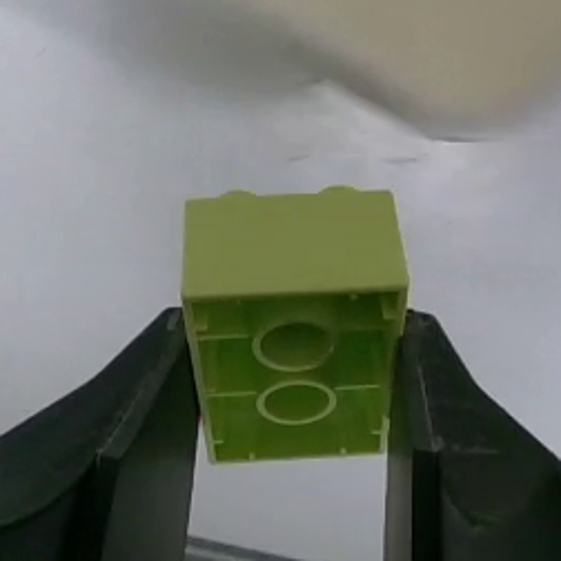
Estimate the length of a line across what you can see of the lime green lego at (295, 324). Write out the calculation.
True size ~ 3.0 cm
Opposite edges: (187, 331), (402, 318)
Size in the image = sqrt((402 - 187)**2 + (331 - 318)**2) = 215 px
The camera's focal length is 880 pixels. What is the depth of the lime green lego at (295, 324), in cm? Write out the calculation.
Distance = focal length * true size / size in the image = 880 * 3.0 / 215 = 12.3 cm
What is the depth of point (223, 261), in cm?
12.1
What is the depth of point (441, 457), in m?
0.085
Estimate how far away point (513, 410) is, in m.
0.251
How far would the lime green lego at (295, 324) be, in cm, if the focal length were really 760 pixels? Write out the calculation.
Distance = focal length * true size / size in the image = 760 * 3.0 / 215 = 10.6 cm
